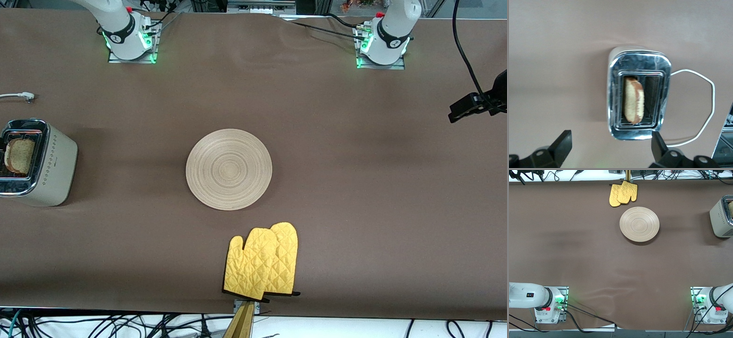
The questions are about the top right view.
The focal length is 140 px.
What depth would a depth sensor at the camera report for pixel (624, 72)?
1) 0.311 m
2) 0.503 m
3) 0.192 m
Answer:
1) 0.311 m
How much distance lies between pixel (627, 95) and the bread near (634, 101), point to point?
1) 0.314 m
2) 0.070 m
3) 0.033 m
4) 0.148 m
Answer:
3) 0.033 m
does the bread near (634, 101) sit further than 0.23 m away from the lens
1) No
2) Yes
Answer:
2) Yes
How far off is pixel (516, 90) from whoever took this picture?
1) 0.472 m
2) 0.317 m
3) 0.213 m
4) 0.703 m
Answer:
1) 0.472 m
